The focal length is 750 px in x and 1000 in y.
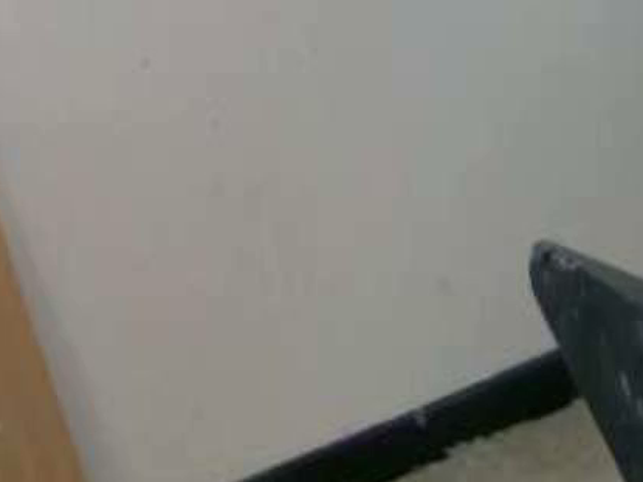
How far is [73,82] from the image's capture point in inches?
26.13

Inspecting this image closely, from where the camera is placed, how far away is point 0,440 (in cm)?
53.3

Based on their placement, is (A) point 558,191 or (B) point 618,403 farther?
(A) point 558,191

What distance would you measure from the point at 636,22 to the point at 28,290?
24.16 inches

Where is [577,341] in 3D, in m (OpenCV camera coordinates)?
(0.037, 0.011, 0.123)

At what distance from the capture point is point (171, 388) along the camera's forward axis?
774mm

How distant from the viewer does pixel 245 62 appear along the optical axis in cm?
70.0

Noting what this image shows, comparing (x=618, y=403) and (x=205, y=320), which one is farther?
(x=205, y=320)

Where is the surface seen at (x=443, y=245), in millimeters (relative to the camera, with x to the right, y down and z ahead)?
(118, 3, 804)

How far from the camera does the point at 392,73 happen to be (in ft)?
2.42

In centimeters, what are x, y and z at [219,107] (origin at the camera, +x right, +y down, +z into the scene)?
(-9.7, -9.4, 70.5)

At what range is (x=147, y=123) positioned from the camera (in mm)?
692

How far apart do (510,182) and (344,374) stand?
8.66 inches

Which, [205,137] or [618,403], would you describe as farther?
[205,137]

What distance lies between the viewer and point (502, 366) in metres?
0.86

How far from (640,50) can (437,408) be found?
0.33 m

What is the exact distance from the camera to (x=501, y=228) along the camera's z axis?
2.669 ft

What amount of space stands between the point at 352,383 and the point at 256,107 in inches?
9.90

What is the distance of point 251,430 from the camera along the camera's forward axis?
0.81 metres

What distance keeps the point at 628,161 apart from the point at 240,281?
0.40 metres

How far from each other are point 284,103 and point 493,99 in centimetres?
20.4
